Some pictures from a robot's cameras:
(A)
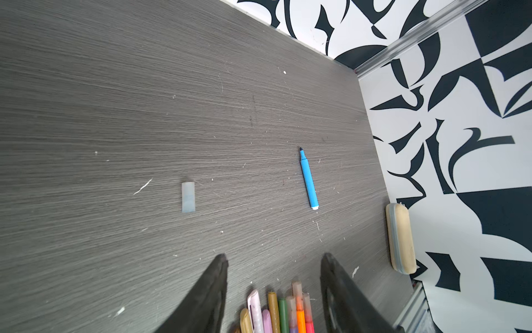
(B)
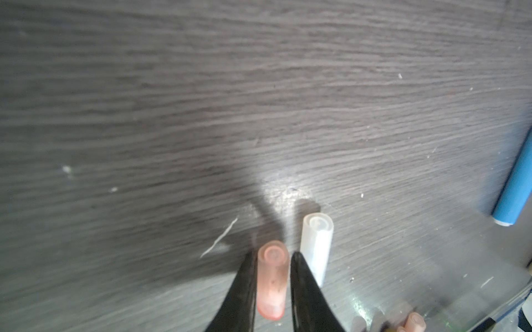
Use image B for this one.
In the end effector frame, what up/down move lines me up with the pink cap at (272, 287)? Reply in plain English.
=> Should be 0.5cm down.
